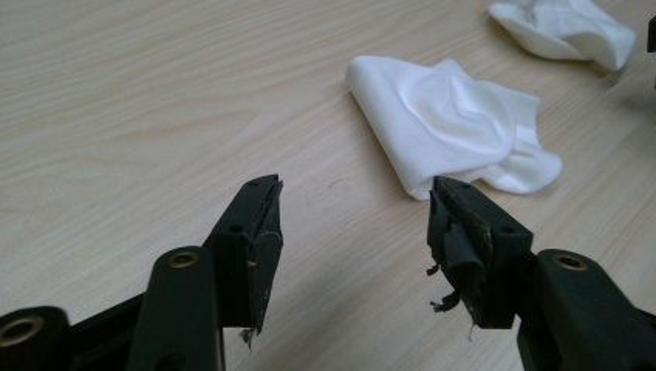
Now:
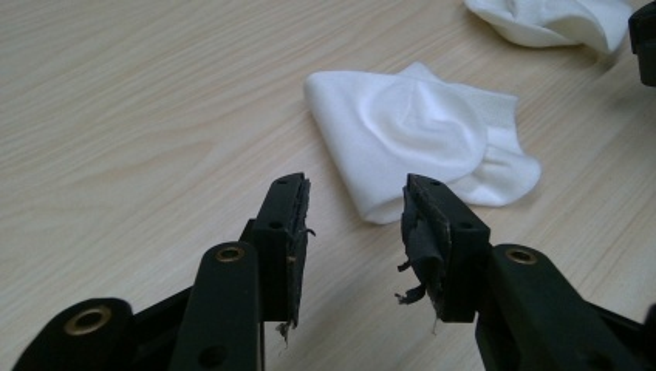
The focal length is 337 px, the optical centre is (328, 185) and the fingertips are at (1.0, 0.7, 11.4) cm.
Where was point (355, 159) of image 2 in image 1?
[401, 137]
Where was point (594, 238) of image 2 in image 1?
[605, 228]
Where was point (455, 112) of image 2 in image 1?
[487, 105]
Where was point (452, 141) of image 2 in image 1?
[486, 130]
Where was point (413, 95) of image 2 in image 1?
[449, 86]
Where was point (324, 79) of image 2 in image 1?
[368, 62]
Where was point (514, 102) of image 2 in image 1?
[537, 103]
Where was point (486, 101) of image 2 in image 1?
[513, 99]
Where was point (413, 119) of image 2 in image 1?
[452, 108]
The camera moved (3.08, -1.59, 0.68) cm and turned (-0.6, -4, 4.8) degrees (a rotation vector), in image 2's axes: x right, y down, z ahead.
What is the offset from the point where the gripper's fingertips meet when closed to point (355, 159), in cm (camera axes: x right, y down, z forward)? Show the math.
In image 1: (401, 137)
Lens distortion: small
With the camera's turn undone = (401, 137) rotated by (0.6, 4, -4.8) degrees = (422, 125)
Shift in x = 422 - 355 = 67 px
Pixels from centre = 422 - 328 = 94 px
Depth = (focal length * move right - pixels from centre * move ahead) / shift = (337 * 3.08 - 94 * 0.68) / 67 = (1037.96 - 63.92) / 67 = 974.04 / 67 = 14.5 cm
Right of the camera = (x - centre x) * depth / focal length = (355 - 328) * 14.5 / 337 = 1.2 cm
Down from the camera = (y - centre y) * depth / focal length = (159 - 185) * 14.5 / 337 = -1.1 cm
Offset = (right, down, depth) - fingertips = (1.2, -1.1, 14.5) - (1.0, 0.7, 11.4) = (0.2, -1.8, 3.1) cm
If I closed now, would that point be between the fingertips? no
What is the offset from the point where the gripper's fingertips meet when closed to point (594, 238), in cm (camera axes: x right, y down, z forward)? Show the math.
In image 1: (605, 228)
Lens distortion: small
With the camera's turn undone = (605, 228) rotated by (0.6, 4, -4.8) degrees = (649, 201)
Shift in x = 649 - 594 = 55 px
Pixels from centre = 649 - 328 = 321 px
Depth = (focal length * move right - pixels from centre * move ahead) / shift = (337 * 3.08 - 321 * 0.68) / 55 = (1037.96 - 218.28) / 55 = 819.68 / 55 = 14.9 cm
Right of the camera ≈ 11.9 cm
Down from the camera ≈ 2.4 cm
Offset = (right, down, depth) - fingertips = (11.9, 2.4, 14.9) - (1.0, 0.7, 11.4) = (10.9, 1.7, 3.5) cm
If I closed now, would that point be between the fingertips? no
